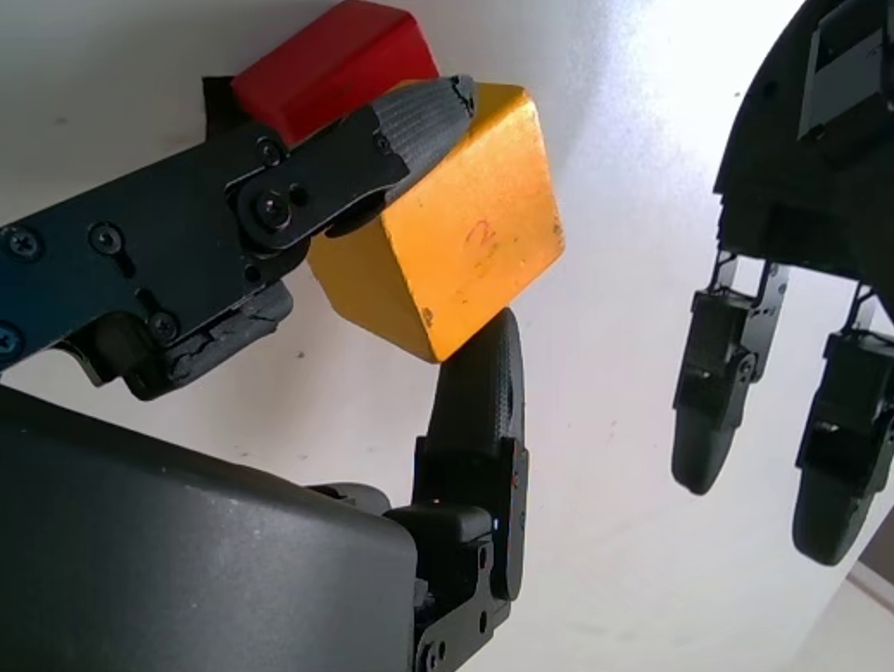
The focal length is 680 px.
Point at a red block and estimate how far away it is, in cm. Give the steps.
Position in the image: (330, 63)
Opposite edges: (241, 110), (419, 24)
Apparent size = sqrt((419 - 241)^2 + (110 - 24)^2) = 198 px
Physical size: about 5.9 cm
Depth = focal length * physical size / apparent size = 680 * 5.9 / 198 = 20.3 cm
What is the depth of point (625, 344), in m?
0.352
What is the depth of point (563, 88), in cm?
26.7
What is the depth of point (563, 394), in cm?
35.4
